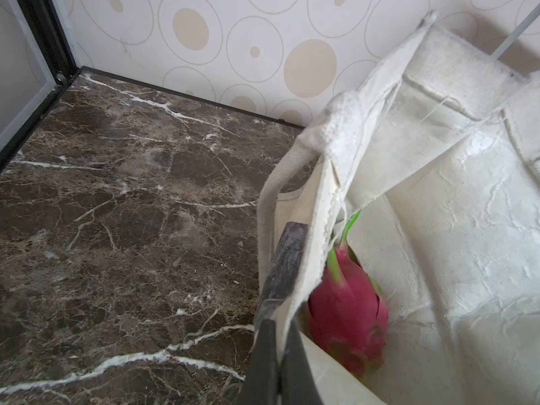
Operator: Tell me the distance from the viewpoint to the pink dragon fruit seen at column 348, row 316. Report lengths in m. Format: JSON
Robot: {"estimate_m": 0.225}
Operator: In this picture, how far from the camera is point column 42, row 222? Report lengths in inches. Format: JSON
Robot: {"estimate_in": 10.5}
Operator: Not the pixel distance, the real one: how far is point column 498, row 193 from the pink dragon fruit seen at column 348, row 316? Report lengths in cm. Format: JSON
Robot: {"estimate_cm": 17.2}
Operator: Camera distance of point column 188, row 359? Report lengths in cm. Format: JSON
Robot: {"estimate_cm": 24.0}
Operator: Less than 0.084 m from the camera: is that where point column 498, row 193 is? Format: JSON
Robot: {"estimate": false}
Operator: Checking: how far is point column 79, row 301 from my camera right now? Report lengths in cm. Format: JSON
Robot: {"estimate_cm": 23.9}
